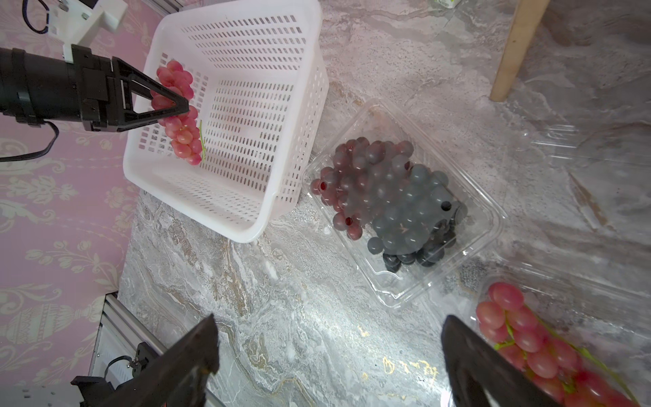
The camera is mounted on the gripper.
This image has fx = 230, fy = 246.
Q1. Should you shift left or right to be lined up with the lidded container at pixel [397, 292]?
A1. Right

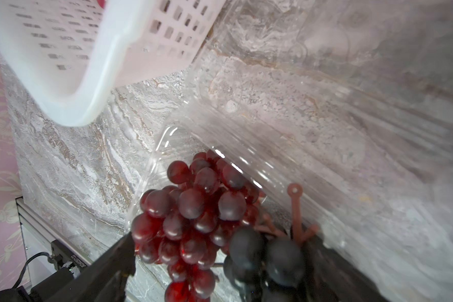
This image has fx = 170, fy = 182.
Q2. Should you shift left or right to be lined up with the part-filled container at pixel [154, 160]?
A2. Left

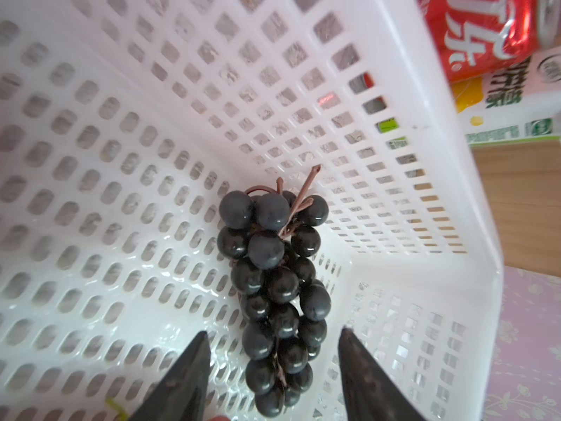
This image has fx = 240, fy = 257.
Q3. Should you shift left or right to be lined up with the white basket at pixel [451, 182]?
A3. Right

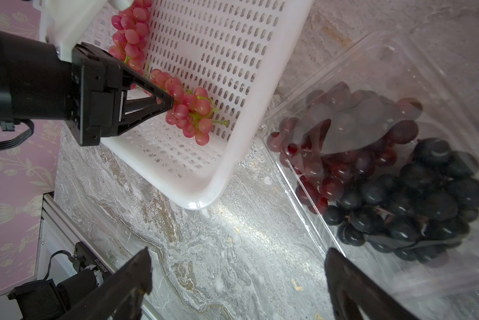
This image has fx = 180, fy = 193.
Q4. Should you shift left or right to be lined up with the white basket at pixel [200, 194]?
A4. Left

